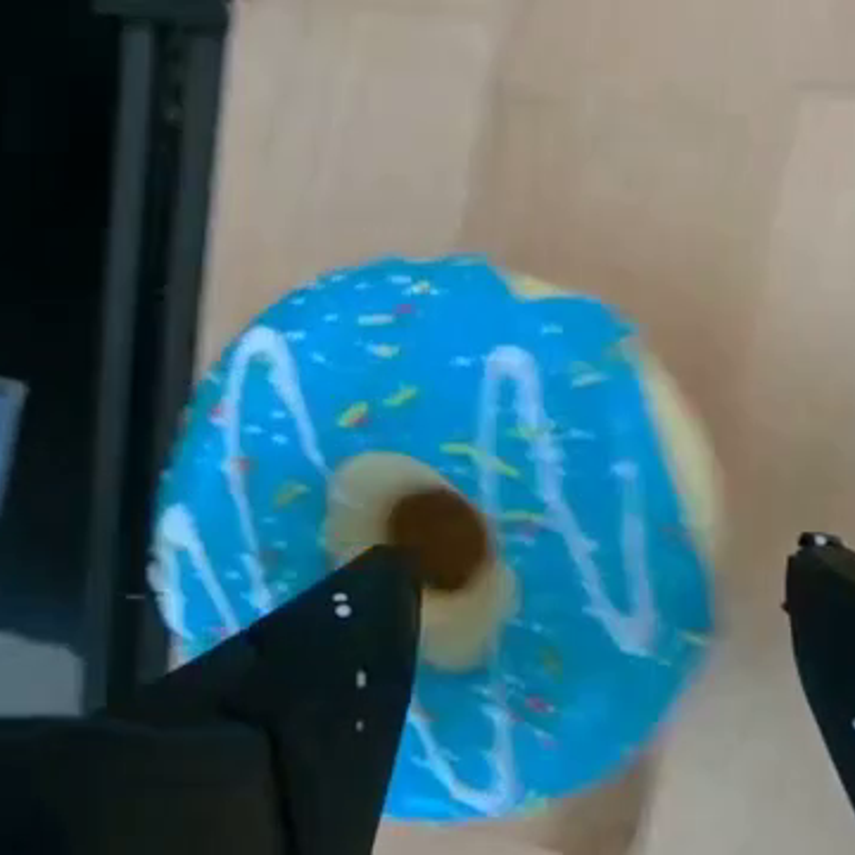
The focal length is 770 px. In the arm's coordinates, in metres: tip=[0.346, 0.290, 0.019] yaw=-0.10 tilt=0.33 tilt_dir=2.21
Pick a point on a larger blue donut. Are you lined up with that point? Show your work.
Larger blue donut: at (352, 376)
Where the gripper would land: (601, 561)
Error right in the image ≈ -0.031 m
Error up in the image ≈ 0.027 m
Image right, in the arm's axes = (cos(yaw), sin(yaw)) = (cos(-0.10), sin(-0.10)) = (0.995, -0.100)
Image up, in the arm's axes = (-sin(yaw), cos(yaw)) = (0.100, 0.995)
Move = error right × image right + error up × image up = -0.031 × (0.995, -0.100) + 0.027 × (0.100, 0.995) = (-0.028, 0.030) m
New position = tip + move = (0.346, 0.290) + (-0.028, 0.030) = (0.318, 0.320) m
Distance to move = √((-0.028)² + 0.030²) = 0.041 m
Lined up (within 0.02 m)? 0.041 ≥ 0.02, so no
